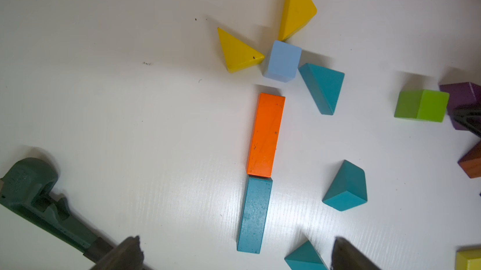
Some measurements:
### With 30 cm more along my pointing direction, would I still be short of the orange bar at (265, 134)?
no

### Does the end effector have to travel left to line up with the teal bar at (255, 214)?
no

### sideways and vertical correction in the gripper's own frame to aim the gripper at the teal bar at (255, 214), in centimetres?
The sideways and vertical offset from the gripper's axis to the teal bar at (255, 214) is 2.3 cm to the right and 9.6 cm down.

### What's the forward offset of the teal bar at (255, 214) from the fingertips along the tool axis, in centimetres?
10.7 cm forward.

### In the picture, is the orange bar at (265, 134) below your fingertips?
No.

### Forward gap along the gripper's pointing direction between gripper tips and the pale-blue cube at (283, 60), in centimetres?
Roughly 14.6 cm ahead of the tips.

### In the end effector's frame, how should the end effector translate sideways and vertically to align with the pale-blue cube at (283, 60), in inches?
Move the gripper 1.9 in to the right and 2.5 in up.

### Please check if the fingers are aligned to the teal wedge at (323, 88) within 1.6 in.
no

